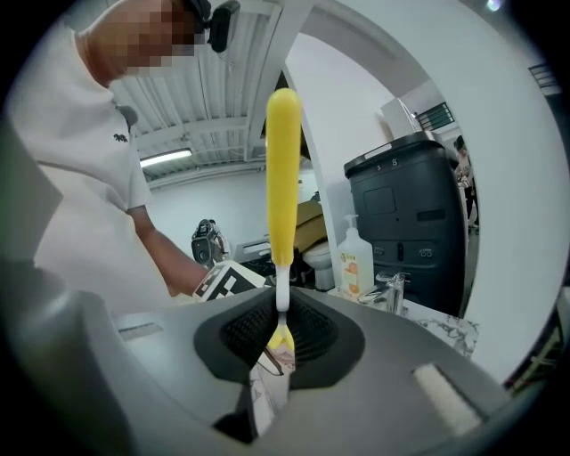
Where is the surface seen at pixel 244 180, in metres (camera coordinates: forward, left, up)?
(3.538, 1.135, 1.213)

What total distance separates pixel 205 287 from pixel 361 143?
141.0 cm

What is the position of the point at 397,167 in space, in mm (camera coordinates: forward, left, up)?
(453, -480, 241)

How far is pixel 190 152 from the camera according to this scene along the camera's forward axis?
182.6 cm

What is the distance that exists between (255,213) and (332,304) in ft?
11.97

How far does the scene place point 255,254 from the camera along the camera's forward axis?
3.499ft

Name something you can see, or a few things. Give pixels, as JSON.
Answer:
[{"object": "yellow handle", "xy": [283, 179]}]

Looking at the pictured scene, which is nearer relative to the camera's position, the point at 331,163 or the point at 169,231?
the point at 331,163

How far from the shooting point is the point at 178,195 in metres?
3.04

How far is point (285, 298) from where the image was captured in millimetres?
94

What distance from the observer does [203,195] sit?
3.25 meters

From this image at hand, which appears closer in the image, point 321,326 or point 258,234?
point 321,326

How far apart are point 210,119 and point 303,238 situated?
7.757 ft

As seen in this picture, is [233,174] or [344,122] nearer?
[344,122]

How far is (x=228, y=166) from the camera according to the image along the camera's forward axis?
3105 millimetres

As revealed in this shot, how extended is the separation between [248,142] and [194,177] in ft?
5.95

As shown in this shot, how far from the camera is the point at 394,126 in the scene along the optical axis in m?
1.09

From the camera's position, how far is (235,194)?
3.48 metres
